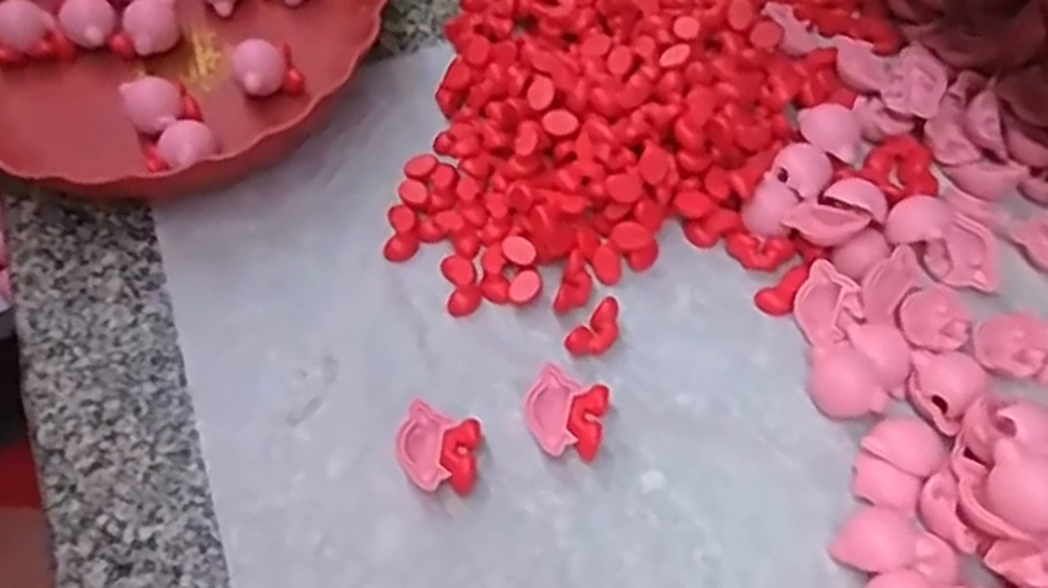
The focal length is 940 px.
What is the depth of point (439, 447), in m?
0.382
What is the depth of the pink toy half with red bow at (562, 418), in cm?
39.6
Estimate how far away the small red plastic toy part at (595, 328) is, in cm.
42.0
